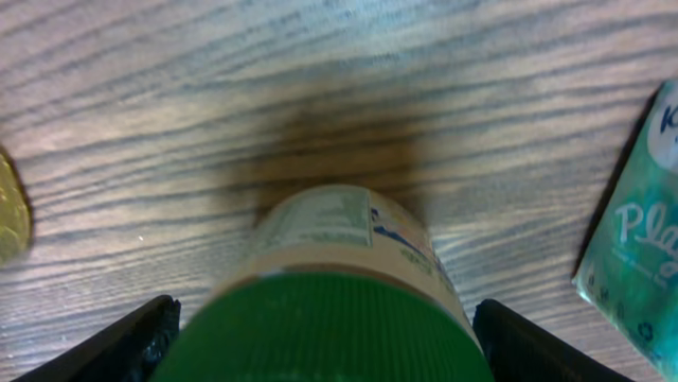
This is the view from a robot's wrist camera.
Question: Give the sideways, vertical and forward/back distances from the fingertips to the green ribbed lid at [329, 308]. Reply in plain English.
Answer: Looks like 0.0 in to the left, 1.0 in up and 1.0 in back.

